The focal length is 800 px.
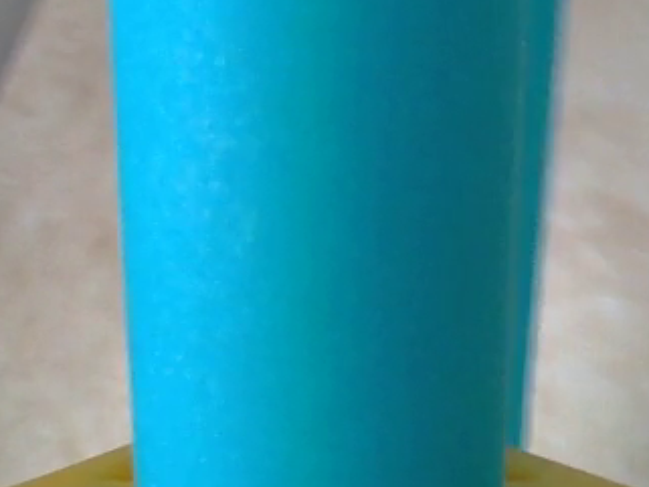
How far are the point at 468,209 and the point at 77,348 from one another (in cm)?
41.7

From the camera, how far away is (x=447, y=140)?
0.162ft

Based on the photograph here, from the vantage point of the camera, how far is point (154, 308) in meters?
0.054

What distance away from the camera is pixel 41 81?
58.2cm

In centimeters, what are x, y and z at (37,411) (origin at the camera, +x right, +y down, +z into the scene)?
(-16.1, 9.3, 45.2)

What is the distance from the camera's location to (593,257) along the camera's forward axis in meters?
0.237

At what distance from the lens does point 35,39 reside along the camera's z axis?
0.619 m

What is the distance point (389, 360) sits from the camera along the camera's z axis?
5.1cm

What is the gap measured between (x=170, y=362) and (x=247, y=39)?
0.022m

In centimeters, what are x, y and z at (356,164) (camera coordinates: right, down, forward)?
(0.2, -0.5, 4.8)

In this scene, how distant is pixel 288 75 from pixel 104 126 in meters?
0.465

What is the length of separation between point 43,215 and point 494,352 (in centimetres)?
50.1

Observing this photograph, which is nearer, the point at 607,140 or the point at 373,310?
the point at 373,310

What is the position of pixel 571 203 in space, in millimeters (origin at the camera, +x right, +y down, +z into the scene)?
(76, -13, 246)

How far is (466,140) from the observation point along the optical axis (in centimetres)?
5.0

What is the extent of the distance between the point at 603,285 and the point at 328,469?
0.197m

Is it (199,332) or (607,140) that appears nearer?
(199,332)

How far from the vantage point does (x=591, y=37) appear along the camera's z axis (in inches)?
10.08

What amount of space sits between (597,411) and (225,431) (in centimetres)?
19.4

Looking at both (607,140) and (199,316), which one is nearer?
(199,316)

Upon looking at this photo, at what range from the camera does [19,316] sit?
19.68 inches
